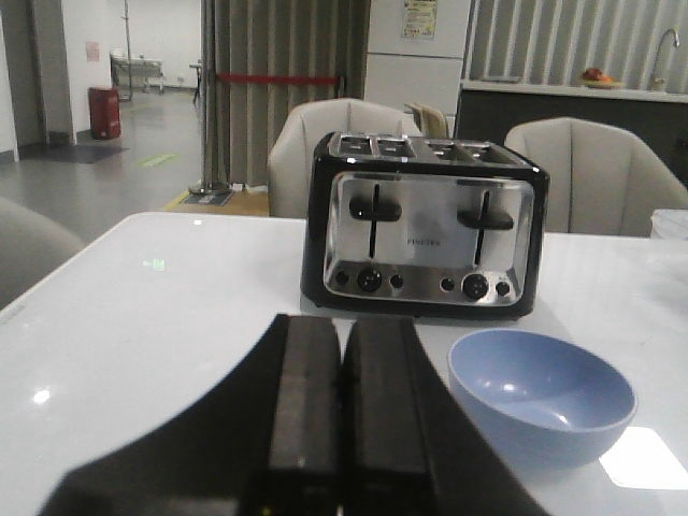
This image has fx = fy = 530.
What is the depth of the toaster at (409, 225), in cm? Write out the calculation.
Actual span ≈ 25.2 cm
Edge pixels: (307, 217), (542, 236)
Apparent span = √((542 - 307)² + (236 - 217)²) = 236 px
Depth = focal length × actual span / apparent span = 530 × 25.2 / 236 = 56.6 cm
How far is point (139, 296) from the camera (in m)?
0.609
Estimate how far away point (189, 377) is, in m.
0.461
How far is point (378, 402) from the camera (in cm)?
8.5
